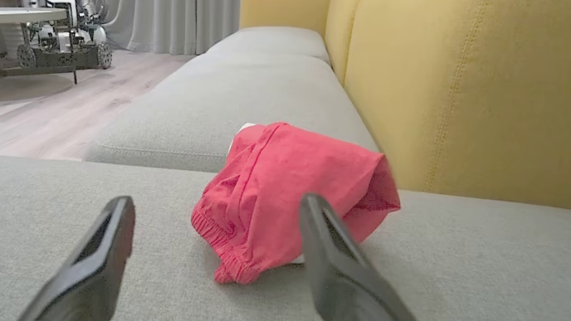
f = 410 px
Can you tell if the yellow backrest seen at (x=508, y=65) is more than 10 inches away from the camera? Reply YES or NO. YES
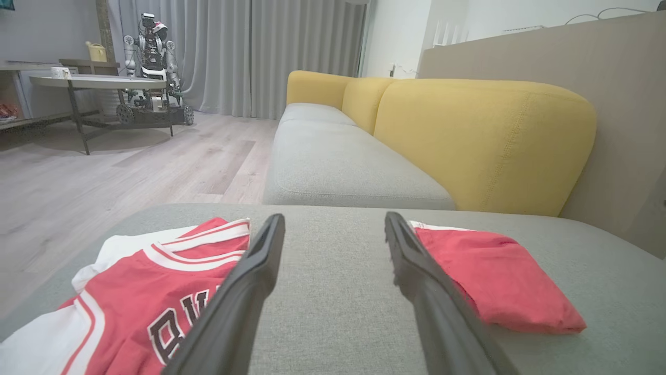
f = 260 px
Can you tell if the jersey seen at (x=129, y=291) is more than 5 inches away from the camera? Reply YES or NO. YES
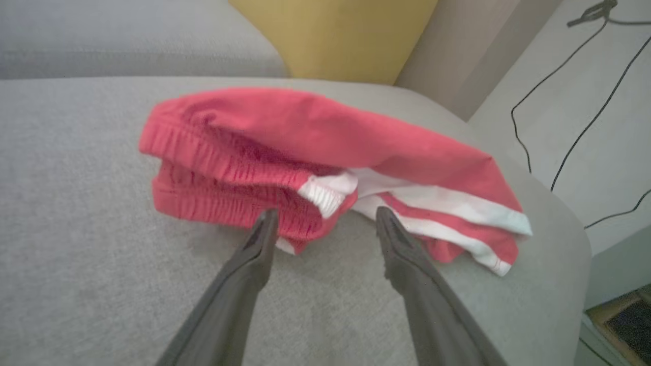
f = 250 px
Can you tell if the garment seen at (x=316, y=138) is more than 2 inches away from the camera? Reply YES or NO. YES
